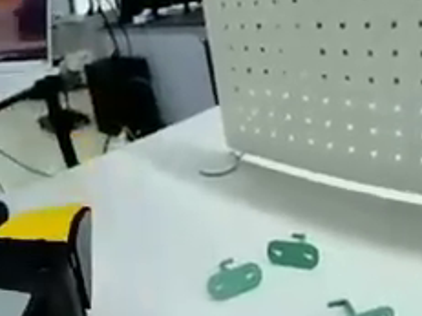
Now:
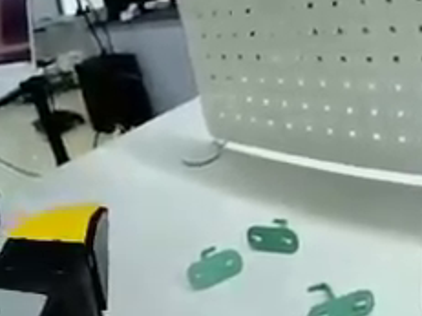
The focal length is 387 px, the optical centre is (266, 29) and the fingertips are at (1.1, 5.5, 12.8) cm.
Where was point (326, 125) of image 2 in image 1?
[346, 143]
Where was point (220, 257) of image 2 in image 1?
[241, 269]
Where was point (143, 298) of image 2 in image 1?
[163, 306]
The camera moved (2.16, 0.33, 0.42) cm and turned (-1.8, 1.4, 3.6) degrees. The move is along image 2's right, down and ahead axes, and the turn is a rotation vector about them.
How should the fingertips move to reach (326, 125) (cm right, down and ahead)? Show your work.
Same point in image 1: (346, 143)
Lens distortion: too large to triangulate
Depth ~ 37.9 cm
Right of the camera ~ 6.0 cm
Down from the camera ~ 9.7 cm
From the fingertips = (right, down, depth) - fingertips = (6.0, 9.7, 37.9) - (1.1, 5.5, 12.8) = (4.9, 4.2, 25.1) cm
Between the fingers? no
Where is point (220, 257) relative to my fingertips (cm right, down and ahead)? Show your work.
Same point in image 1: (241, 269)
Lens distortion: too large to triangulate
Depth ~ 25.6 cm
Right of the camera ~ -3.5 cm
Down from the camera ~ 17.3 cm
From the fingertips = (right, down, depth) - fingertips = (-3.5, 17.3, 25.6) - (1.1, 5.5, 12.8) = (-4.6, 11.8, 12.8) cm
Between the fingers? no
